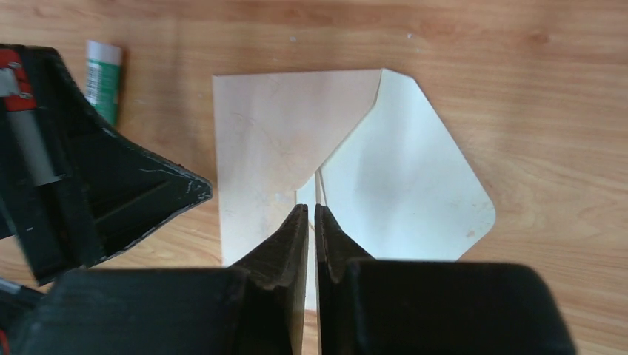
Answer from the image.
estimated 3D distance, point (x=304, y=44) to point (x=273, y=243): 14.1 centimeters.
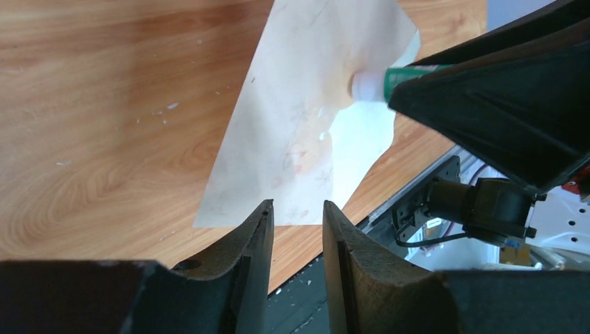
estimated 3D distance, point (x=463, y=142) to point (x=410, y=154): 32.3 centimeters.
